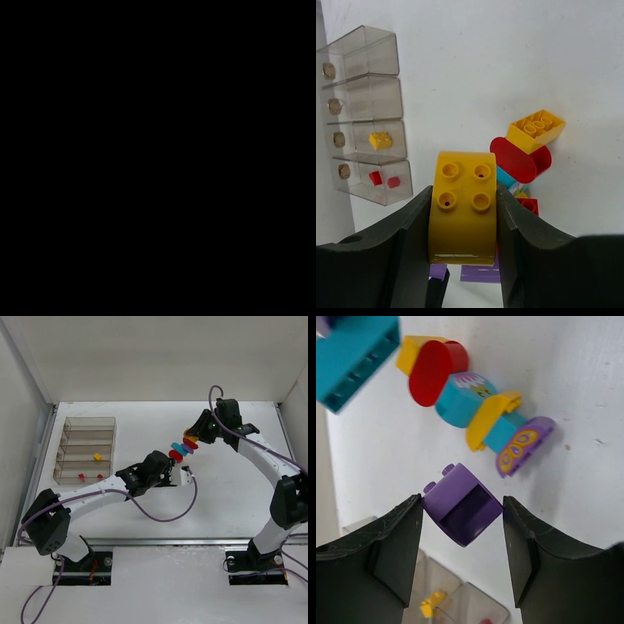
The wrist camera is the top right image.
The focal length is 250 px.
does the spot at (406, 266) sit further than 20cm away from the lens nope
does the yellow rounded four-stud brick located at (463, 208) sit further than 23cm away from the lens nope
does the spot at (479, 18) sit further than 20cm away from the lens yep
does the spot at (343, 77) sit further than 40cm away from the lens yep
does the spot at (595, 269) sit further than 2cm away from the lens yep
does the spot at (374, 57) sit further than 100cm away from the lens nope
